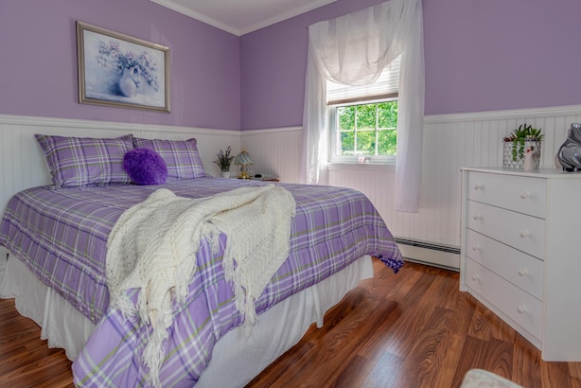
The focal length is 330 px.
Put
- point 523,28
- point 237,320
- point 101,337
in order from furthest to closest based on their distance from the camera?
point 523,28 → point 237,320 → point 101,337

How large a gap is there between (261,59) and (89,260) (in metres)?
3.17

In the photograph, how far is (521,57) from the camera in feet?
7.47

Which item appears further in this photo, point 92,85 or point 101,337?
point 92,85

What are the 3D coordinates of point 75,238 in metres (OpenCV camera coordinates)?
(-0.88, 0.18, 1.36)

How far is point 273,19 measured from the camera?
363 centimetres

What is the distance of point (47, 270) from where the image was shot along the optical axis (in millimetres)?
1495

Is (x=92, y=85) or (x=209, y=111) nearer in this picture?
(x=92, y=85)

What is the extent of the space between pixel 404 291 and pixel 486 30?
6.40ft

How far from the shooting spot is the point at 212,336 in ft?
3.53

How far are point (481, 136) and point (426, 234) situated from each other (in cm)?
87

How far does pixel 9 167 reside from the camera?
235 centimetres

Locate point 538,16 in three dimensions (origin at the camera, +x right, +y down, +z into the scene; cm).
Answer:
(164, -117, 220)

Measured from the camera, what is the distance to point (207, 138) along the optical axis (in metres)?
3.72

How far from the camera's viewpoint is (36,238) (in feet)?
5.53

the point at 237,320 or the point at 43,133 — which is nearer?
the point at 237,320

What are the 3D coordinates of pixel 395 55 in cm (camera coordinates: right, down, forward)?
(86, -114, 274)

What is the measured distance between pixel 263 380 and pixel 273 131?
2.83 m

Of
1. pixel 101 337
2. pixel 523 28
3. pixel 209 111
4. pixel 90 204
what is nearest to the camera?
pixel 101 337

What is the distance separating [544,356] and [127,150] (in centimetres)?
281

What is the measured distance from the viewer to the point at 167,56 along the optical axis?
3214 mm

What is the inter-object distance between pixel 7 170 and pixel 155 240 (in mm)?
2062

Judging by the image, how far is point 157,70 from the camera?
315cm
